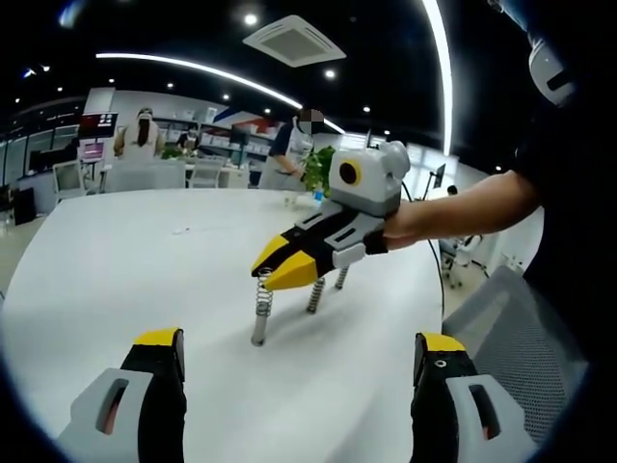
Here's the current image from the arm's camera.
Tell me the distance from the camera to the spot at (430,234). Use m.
The camera is 0.23m from the spot at (430,234).
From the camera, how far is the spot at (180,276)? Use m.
That's 0.28m.
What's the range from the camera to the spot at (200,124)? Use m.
Somewhere near 3.80m.
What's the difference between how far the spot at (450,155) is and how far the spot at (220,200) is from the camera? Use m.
The spot at (450,155) sits 2.87m further back.
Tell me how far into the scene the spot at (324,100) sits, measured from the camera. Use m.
Roughly 3.86m.
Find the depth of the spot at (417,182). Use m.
It's roughly 4.25m from the lens.
